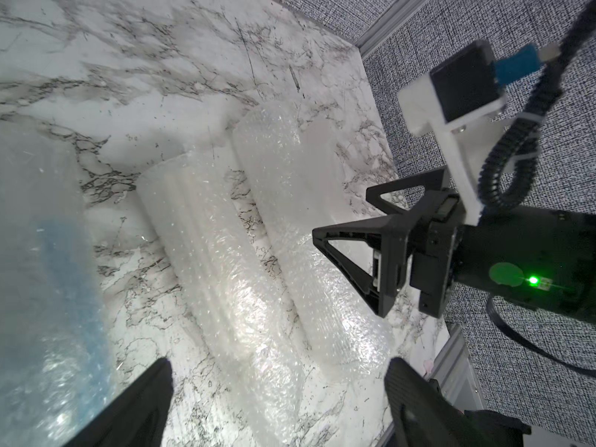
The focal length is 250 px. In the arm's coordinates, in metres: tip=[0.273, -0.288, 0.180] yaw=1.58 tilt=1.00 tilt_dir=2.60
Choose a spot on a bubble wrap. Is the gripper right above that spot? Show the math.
Bubble wrap: pixel (228, 286)
Where the gripper would land: (156, 342)
Offset right in the image ≈ 0.034 m
Offset up in the image ≈ 0.042 m
Image right, in the arm's axes = (cos(yaw), sin(yaw)) = (cos(1.58), sin(1.58)) = (-0.009, 1.000)
Image up, in the arm's axes = (-sin(yaw), cos(yaw)) = (-1.000, -0.009)
Move = offset right × image right + offset up × image up = 0.034 × (-0.009, 1.000) + 0.042 × (-1.000, -0.009) = (-0.042, 0.034) m
Target = tip + move = (0.273, -0.288) + (-0.042, 0.034) = (0.231, -0.254) m
Length of the move = √((-0.042)² + 0.034²) = 0.054 m
Lined up (within 0.02 m)? 0.054 ≥ 0.02, so no
